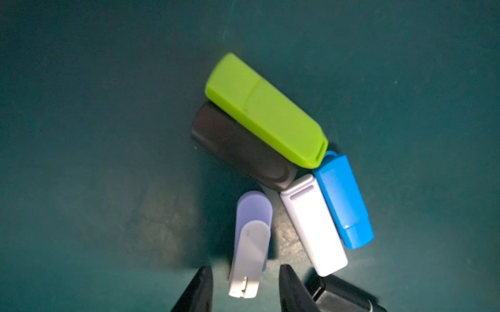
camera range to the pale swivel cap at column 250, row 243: 9 cm
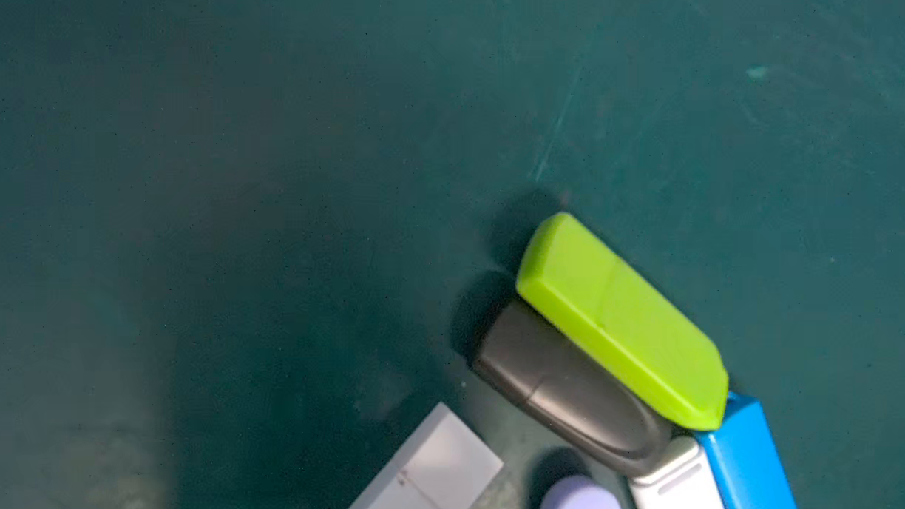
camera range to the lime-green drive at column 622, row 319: 10 cm
